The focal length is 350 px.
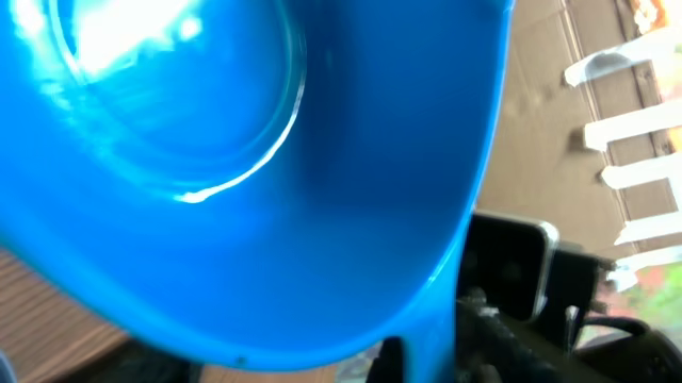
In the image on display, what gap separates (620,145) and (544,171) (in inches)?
6.18

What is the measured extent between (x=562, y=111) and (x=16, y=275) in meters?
0.917

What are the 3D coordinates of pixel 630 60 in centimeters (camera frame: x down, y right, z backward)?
(-26.7, 58.1, -69.1)

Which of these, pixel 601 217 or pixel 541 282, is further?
pixel 601 217

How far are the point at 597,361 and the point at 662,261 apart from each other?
84.0 centimetres

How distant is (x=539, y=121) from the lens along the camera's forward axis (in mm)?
755

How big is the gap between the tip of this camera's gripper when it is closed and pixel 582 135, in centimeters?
84.7

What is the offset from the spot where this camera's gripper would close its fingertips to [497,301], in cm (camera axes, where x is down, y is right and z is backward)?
(1.3, 6.7, -5.2)

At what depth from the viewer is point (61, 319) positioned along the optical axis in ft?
1.096

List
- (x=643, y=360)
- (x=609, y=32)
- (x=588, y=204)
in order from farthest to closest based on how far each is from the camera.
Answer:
(x=588, y=204)
(x=609, y=32)
(x=643, y=360)

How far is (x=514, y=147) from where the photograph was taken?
779mm

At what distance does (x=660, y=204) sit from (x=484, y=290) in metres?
0.869

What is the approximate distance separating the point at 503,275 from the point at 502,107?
2.350 feet

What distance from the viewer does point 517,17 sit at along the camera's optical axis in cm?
71.6

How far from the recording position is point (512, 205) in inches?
31.92

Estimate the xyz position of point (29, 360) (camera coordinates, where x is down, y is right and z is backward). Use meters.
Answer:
(0.147, -0.274, -0.301)

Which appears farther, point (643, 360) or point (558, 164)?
point (558, 164)

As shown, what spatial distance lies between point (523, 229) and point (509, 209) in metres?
0.743

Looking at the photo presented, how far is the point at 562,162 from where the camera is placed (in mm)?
766

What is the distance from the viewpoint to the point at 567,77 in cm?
72.2

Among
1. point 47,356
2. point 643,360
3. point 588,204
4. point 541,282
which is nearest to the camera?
point 541,282

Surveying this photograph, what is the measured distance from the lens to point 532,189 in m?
0.793

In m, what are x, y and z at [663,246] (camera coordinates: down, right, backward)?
(0.121, 0.720, -0.769)

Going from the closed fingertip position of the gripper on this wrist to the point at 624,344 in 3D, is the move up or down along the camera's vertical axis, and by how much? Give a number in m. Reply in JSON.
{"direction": "down", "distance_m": 0.047}

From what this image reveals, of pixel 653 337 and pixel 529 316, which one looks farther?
pixel 653 337

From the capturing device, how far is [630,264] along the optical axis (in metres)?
0.793

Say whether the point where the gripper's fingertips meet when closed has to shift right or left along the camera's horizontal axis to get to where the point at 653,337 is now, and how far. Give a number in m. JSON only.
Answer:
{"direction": "right", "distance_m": 0.163}
